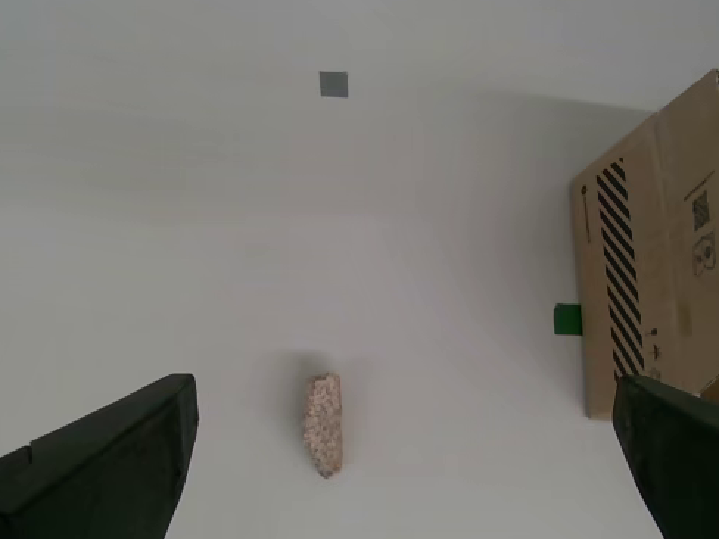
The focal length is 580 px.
| the box at (694, 251) camera distance | 335 millimetres |
| object width the rock at (324, 390) | 25 millimetres |
| length estimate for the rock at (324, 390) | 68 millimetres |
| the rock at (324, 390) z distance from camera | 379 millimetres |
